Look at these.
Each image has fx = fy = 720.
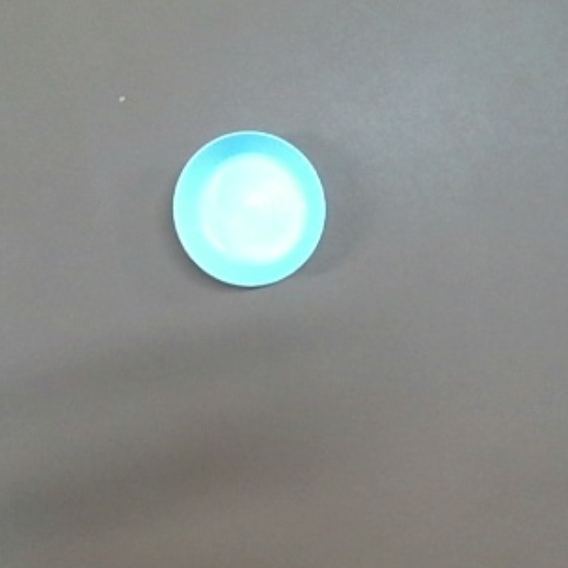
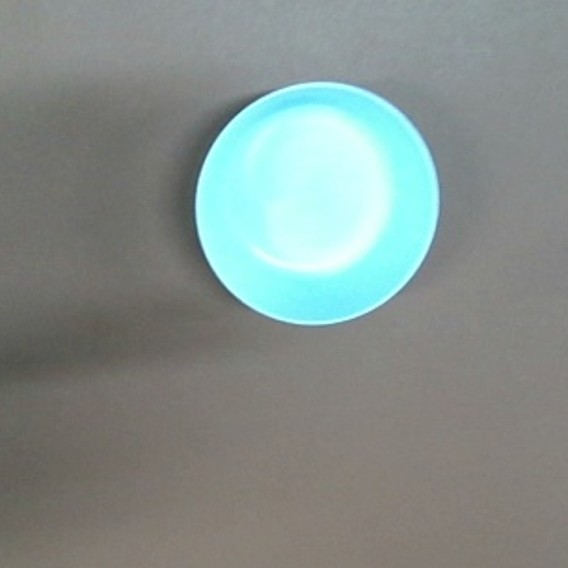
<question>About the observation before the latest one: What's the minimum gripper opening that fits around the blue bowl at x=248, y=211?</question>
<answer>About 12.3cm across.</answer>
